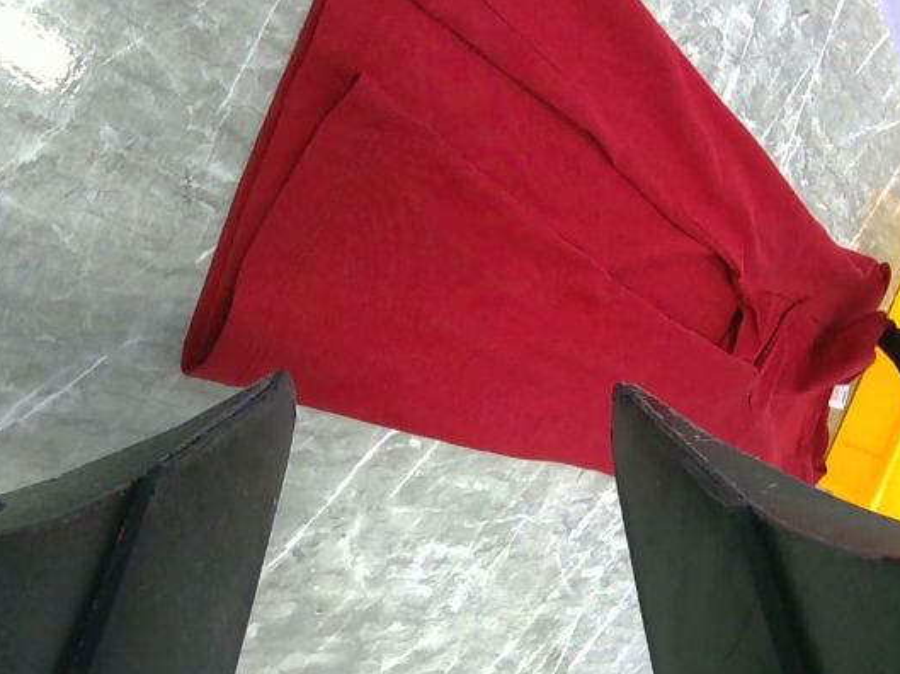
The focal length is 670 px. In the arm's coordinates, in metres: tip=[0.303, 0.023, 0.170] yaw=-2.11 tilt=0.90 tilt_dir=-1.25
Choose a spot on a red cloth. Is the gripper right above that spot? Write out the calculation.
Red cloth: pixel (504, 213)
Spot straight below the gripper: (218, 285)
Error right in the picture ~ 0.143 m
Error up in the picture ~ 0.022 m
Picture right, in the arm's axes = (cos(yaw), sin(yaw)) = (cos(-2.11), sin(-2.11)) = (-0.513, -0.858)
Picture up, in the arm's axes = (-sin(yaw), cos(yaw)) = (0.858, -0.513)
Move = error right * picture right + error up * picture up = 0.143 * (-0.513, -0.858) + 0.022 * (0.858, -0.513) = (-0.054, -0.134) m
Goal = tip + move = (0.303, 0.023) + (-0.054, -0.134) = (0.249, -0.111) m
Length of the move = sqrt((-0.054)**2 + (-0.134)**2) = 0.144 m
Lined up (within 0.02 m)? 0.144 >= 0.02, so no
